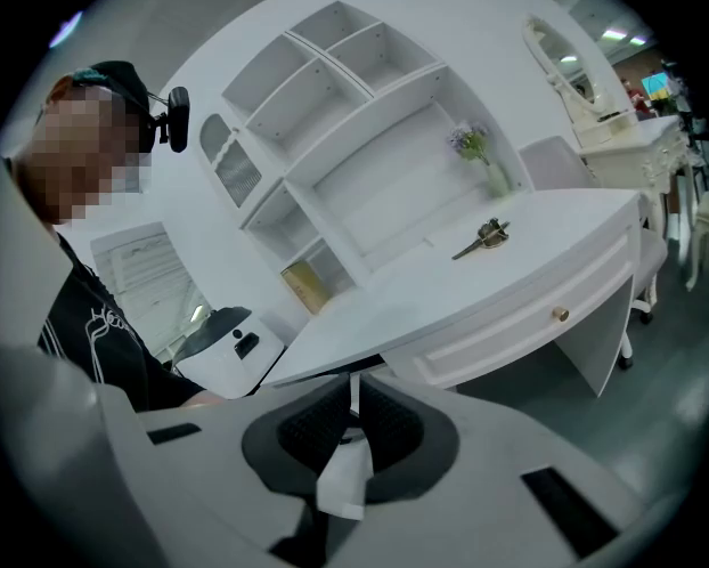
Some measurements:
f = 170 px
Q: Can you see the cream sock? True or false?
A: False
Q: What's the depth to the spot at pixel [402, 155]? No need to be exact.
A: In this image, the depth of the spot at pixel [402, 155] is roughly 645mm.
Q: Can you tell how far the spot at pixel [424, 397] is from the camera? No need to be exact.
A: In this image, the depth of the spot at pixel [424, 397] is roughly 67mm.
